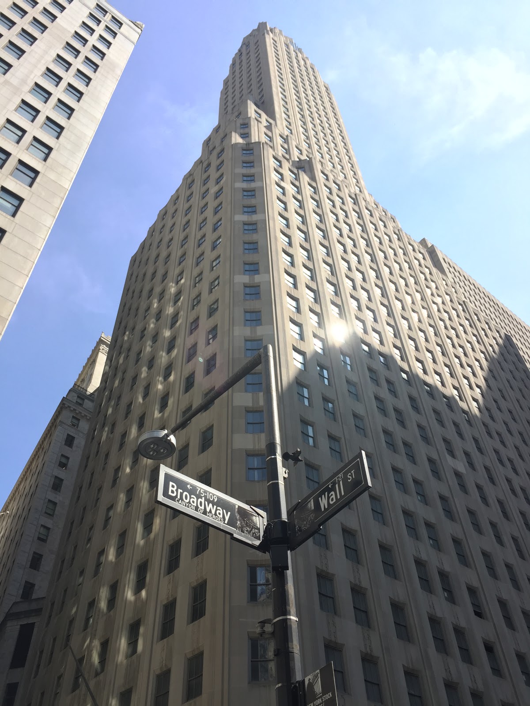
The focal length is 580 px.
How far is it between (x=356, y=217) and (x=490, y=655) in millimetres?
49705

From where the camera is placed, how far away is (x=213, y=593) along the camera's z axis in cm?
2875

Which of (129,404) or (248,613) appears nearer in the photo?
(248,613)

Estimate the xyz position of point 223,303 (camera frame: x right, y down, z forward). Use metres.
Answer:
(-3.28, -3.91, 45.69)

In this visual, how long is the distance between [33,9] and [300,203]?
29.9 m

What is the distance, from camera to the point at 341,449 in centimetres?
3959

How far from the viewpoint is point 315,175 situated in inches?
2729

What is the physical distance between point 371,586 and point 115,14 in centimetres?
5791

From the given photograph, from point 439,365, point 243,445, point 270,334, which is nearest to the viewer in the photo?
point 243,445

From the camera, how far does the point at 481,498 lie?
50.9 meters

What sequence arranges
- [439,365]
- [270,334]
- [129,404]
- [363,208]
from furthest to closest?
[363,208]
[439,365]
[129,404]
[270,334]

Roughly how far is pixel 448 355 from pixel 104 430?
38.9 metres

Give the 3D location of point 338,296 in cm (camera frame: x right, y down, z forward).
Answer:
(698, -536, 5431)

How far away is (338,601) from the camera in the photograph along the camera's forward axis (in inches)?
1208

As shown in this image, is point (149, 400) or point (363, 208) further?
point (363, 208)

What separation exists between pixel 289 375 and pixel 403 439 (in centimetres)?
1341

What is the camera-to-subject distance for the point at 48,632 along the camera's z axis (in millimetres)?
42531

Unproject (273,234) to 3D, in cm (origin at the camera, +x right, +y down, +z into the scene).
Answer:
(78, -1075, 5238)

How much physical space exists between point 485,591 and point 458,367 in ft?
98.7

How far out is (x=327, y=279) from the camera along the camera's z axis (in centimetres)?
5456

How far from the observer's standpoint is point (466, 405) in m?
61.8

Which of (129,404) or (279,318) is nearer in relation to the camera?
(279,318)

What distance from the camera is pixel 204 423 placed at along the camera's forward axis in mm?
38375
